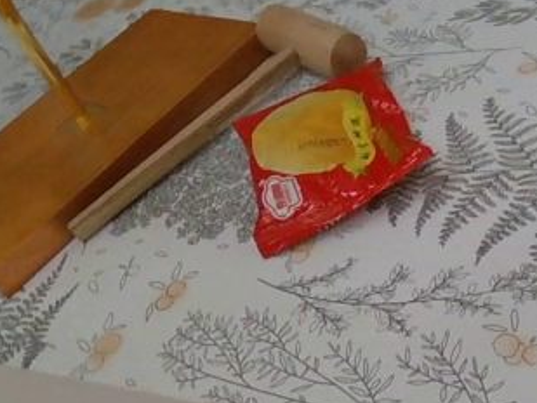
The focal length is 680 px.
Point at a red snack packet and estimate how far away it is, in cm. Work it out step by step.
Pixel: (338, 143)
Edge pixels: (256, 188), (404, 114)
Size in the image = sqrt((404 - 256)^2 + (188 - 114)^2) = 165 px
Real size ≈ 8.0 cm
Depth = focal length * real size / size in the image = 680 * 8.0 / 165 = 33.0 cm
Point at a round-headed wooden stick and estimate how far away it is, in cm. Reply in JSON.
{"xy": [317, 46], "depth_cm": 35.9}
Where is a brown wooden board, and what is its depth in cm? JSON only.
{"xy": [0, 211], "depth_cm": 35.9}
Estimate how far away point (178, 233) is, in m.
0.329
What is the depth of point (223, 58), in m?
0.391
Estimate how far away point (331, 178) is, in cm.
30.0
